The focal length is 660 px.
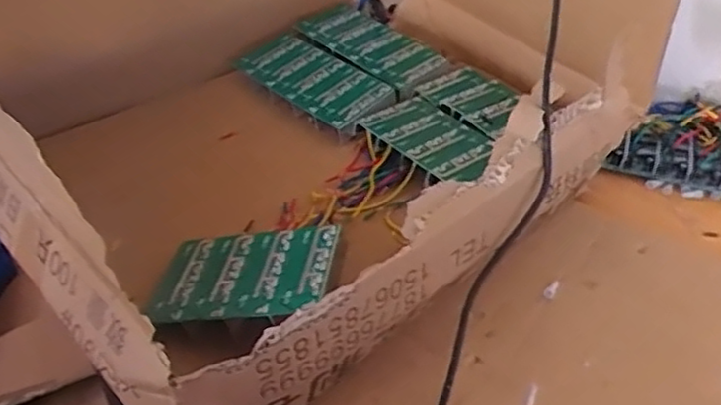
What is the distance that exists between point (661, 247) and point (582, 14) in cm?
22.7

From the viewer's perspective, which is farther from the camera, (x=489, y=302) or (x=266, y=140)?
(x=266, y=140)

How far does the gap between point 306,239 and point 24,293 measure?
1201 mm

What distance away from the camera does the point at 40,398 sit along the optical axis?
4.089ft

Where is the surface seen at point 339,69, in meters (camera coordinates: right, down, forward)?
(-0.022, -0.138, 0.687)

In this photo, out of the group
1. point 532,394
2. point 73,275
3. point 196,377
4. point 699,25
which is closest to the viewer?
point 196,377

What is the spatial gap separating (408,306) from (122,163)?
0.335 m

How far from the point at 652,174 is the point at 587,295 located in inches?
8.06

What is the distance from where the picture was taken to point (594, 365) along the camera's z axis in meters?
0.517

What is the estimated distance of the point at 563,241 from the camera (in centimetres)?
61.8

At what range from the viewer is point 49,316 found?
127.2 cm

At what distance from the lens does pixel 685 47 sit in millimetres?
799

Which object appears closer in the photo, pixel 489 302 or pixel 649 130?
pixel 489 302

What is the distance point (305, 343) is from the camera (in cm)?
40.5

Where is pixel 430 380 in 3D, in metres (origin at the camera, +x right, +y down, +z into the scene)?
(0.052, 0.133, 0.494)

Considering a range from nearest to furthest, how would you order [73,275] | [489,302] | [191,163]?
[73,275] < [489,302] < [191,163]

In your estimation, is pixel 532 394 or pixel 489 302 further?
pixel 489 302

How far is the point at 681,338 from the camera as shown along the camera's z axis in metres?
0.535

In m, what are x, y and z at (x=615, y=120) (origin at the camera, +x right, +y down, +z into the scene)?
(0.220, -0.071, 0.571)

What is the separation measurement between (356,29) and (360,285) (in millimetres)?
419

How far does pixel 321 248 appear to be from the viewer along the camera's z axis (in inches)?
17.97

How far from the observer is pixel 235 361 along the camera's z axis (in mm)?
377
